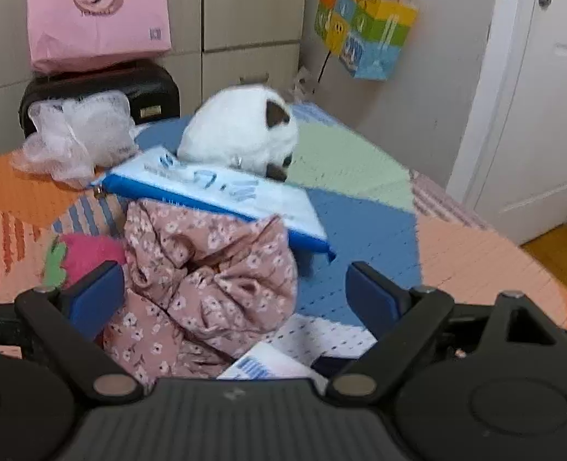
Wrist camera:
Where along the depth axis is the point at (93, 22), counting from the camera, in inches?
27.8
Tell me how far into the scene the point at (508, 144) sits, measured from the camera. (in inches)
35.3
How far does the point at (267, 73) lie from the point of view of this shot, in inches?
47.6
